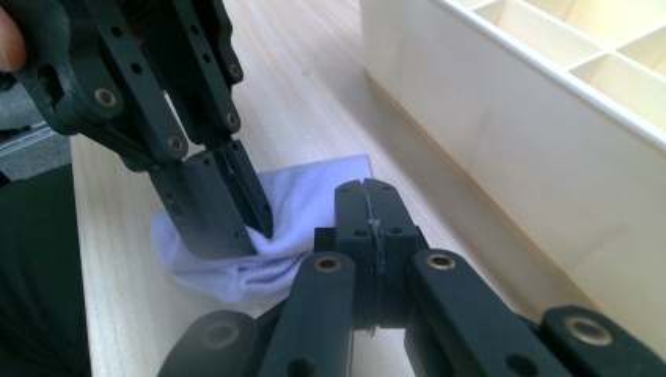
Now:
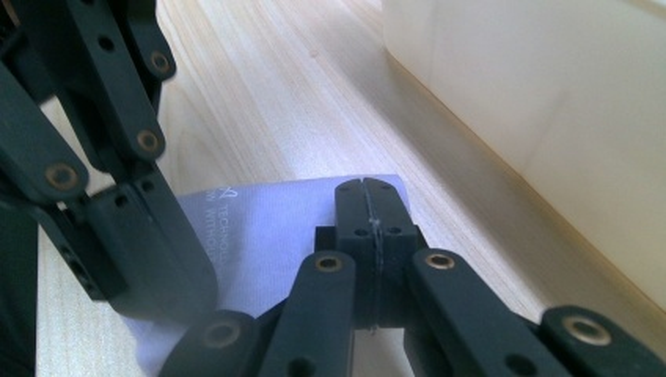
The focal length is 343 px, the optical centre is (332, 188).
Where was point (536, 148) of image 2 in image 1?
[475, 151]
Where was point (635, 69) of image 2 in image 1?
[523, 99]
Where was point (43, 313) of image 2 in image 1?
[88, 281]
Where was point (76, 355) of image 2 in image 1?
[118, 312]
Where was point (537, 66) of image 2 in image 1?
[470, 92]
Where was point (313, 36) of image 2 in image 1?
[304, 57]
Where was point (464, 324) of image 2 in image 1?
on the gripper
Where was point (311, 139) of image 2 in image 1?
[304, 143]
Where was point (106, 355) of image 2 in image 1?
[142, 312]
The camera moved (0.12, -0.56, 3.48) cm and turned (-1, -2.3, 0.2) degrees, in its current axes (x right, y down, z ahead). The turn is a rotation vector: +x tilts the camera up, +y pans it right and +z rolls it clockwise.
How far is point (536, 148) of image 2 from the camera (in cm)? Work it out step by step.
Match in image 1: (475, 151)
Lens distortion: small
With the camera's turn undone = (475, 151) rotated by (1, 2.3, -0.2) degrees = (492, 144)
Shift in x = 492 - 536 = -44 px
Pixels from centre = 492 - 332 = 160 px
Depth = (focal length · move right - pixels from centre · move ahead) / shift = (343 · 0.12 - 160 · 3.48) / (-44) = (41.16 - 556.8) / (-44) = -515.64 / (-44) = 11.7 cm
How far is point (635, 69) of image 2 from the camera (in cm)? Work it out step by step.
Match in image 1: (523, 99)
Lens distortion: small
With the camera's turn undone = (523, 99) rotated by (1, 2.3, -0.2) degrees = (542, 90)
Shift in x = 542 - 635 = -93 px
Pixels from centre = 542 - 332 = 210 px
Depth = (focal length · move right - pixels from centre · move ahead) / shift = (343 · 0.12 - 210 · 3.48) / (-93) = (41.16 - 730.8) / (-93) = -689.64 / (-93) = 7.4 cm
